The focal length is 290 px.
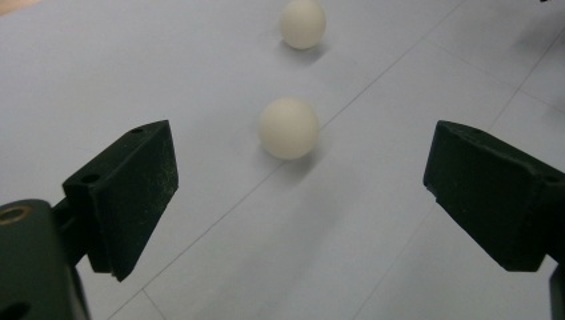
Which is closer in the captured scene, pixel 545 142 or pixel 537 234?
pixel 537 234

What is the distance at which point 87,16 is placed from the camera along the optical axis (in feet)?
0.907

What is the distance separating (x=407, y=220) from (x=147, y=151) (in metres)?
0.159

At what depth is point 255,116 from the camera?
0.218m

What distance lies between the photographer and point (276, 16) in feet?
0.929

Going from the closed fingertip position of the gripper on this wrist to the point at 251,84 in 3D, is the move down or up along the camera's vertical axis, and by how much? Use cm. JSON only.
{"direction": "up", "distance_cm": 5.7}

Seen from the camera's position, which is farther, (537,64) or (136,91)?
(537,64)

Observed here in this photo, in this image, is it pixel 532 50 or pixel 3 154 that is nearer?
pixel 3 154

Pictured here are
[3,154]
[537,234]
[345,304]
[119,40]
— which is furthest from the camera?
[119,40]

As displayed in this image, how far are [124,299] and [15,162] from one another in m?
0.128

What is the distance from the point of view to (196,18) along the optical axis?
27.9 centimetres

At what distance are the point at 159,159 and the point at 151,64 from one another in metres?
0.193

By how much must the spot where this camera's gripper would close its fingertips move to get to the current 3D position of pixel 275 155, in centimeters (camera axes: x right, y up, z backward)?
(-0.9, -0.2, -7.8)

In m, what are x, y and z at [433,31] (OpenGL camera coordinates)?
(0.148, 0.126, -0.281)

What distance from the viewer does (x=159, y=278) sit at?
0.159 m

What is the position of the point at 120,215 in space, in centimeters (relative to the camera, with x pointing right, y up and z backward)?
(-3.8, -1.3, -6.7)

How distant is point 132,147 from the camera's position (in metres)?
0.076

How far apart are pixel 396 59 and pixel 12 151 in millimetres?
305

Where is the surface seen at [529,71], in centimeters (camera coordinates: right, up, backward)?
(22.0, 7.9, -25.6)

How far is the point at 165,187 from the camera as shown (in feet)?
0.293

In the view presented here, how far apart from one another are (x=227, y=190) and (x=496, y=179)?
0.147 m

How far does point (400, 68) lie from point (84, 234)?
0.256 m

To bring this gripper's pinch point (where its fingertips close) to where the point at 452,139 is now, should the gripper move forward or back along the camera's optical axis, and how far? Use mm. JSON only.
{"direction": "back", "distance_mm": 23}

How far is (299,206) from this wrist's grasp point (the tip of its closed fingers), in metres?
0.083

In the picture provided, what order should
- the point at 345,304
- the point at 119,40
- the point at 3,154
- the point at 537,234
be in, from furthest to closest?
the point at 119,40, the point at 3,154, the point at 345,304, the point at 537,234

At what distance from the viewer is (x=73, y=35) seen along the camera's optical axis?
26.2 cm

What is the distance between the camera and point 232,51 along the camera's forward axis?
25.5 cm
